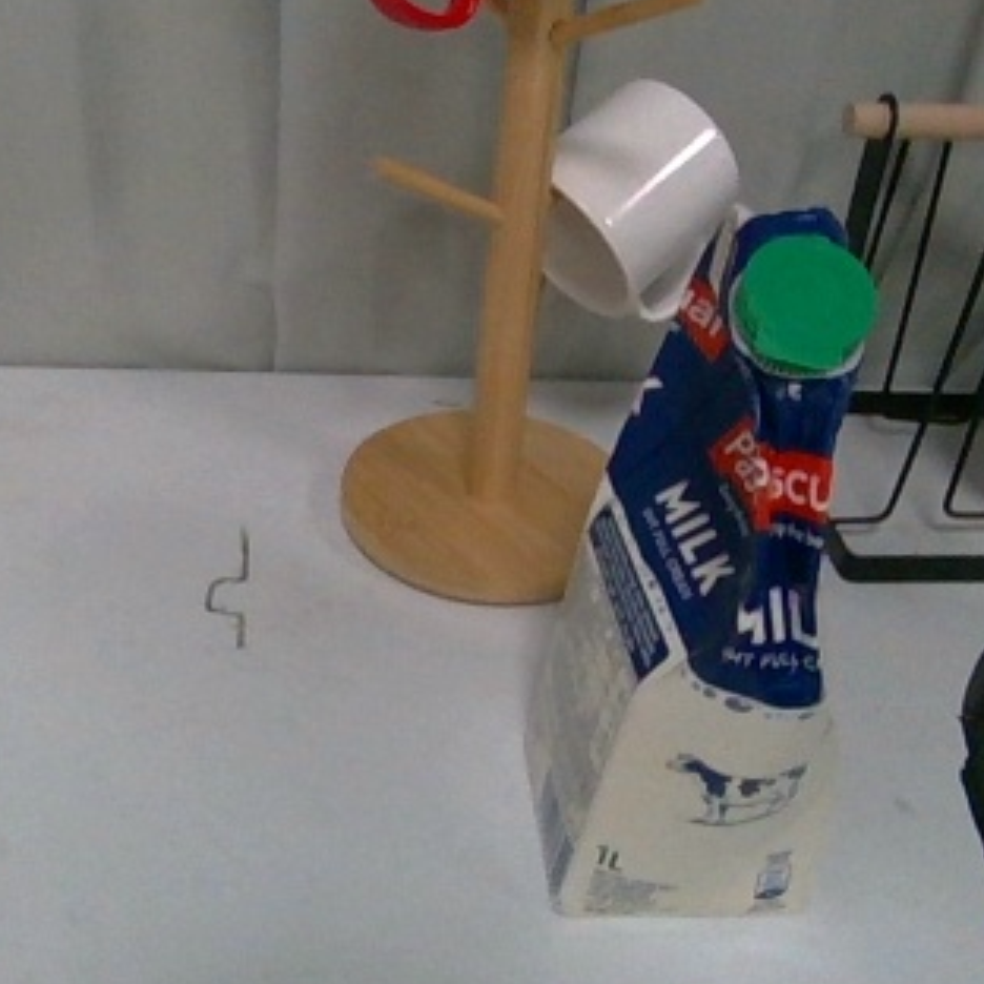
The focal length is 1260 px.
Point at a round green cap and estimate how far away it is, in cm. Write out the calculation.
Pixel: (805, 298)
Endpoints: (753, 255), (854, 355)
Span in the image = √((854 − 753)² + (355 − 255)²) = 142 px
Actual span ≈ 3.1 cm
Distance from the camera = focal length × actual span / span in the image = 1260 × 3.1 / 142 = 27.5 cm
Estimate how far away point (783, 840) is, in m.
0.347
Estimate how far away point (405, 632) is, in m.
0.481
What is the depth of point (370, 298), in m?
0.604
